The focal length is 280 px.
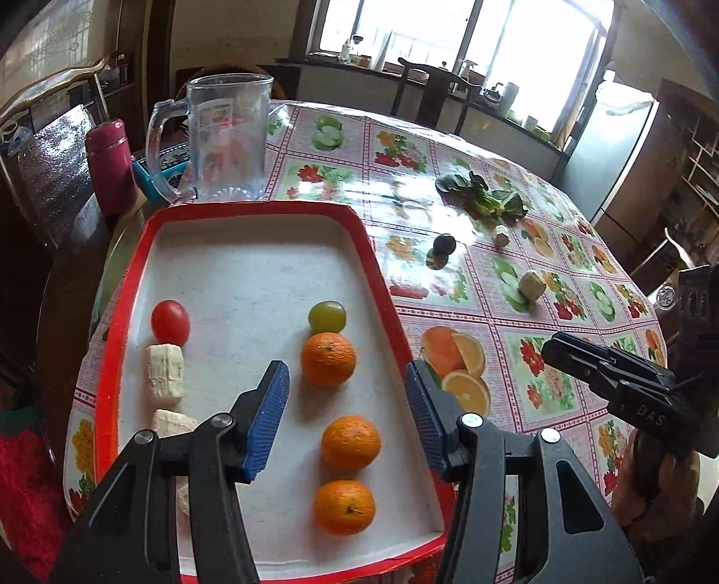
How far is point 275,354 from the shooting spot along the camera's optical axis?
18.9 cm

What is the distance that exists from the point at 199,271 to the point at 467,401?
0.252 metres

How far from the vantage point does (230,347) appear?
0.600ft

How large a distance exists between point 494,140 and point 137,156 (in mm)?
1760

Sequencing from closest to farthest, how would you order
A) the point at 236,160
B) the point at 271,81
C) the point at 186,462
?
1. the point at 186,462
2. the point at 271,81
3. the point at 236,160

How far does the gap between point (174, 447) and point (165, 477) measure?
11 mm

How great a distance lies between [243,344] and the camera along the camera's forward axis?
18.7 centimetres

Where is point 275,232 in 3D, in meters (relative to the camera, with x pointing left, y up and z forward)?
(0.082, 0.059, 0.261)

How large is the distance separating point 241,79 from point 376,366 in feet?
0.942

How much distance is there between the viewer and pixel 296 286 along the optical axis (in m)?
0.232

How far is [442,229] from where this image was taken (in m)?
0.347

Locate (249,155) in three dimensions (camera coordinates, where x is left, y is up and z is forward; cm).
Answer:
(10.5, 13.3, 23.2)

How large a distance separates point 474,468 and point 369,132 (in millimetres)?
479

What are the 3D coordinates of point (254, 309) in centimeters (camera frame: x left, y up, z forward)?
(8.2, -1.4, 20.8)

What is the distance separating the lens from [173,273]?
20.6cm

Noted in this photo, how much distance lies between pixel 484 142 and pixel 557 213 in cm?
121.4

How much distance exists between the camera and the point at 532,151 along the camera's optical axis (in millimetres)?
1395

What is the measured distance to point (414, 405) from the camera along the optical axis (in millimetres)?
99

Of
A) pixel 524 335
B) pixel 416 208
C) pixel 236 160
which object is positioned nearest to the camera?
pixel 236 160

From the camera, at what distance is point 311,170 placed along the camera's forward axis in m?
0.354

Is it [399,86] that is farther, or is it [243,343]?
[399,86]

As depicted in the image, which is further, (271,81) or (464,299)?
(464,299)

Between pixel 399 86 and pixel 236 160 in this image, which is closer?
pixel 236 160
